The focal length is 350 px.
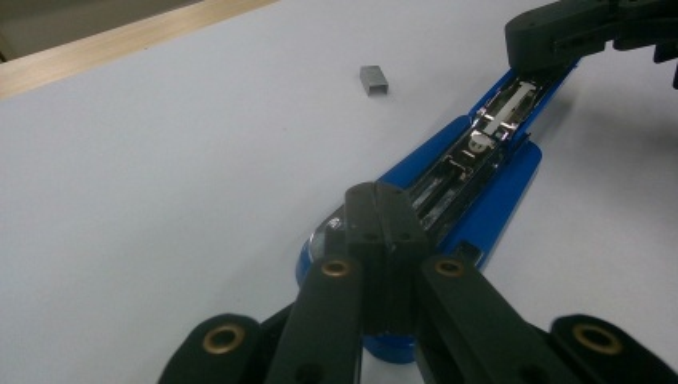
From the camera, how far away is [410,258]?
0.253 ft

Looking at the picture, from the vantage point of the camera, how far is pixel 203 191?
16.2 cm

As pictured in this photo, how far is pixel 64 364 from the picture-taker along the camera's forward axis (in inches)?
4.36

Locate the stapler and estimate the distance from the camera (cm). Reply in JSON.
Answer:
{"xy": [450, 180], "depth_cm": 12.8}

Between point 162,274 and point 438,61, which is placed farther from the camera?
point 438,61

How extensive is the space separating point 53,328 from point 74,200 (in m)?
0.061

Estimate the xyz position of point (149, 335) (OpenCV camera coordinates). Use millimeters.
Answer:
(-65, 49, 118)

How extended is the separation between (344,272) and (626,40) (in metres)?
0.167

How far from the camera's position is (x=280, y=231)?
14.9 cm

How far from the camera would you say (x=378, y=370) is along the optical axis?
4.03 inches

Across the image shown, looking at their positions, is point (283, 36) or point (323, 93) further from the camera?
point (283, 36)

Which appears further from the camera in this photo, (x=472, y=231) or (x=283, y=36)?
(x=283, y=36)

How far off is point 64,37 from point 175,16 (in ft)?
3.602

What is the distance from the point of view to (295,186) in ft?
0.548

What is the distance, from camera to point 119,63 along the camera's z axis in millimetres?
235

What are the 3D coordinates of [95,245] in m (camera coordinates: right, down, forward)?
(-0.099, 0.022, 0.140)

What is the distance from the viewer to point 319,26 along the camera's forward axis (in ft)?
0.948

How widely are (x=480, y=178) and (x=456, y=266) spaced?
7.7 cm
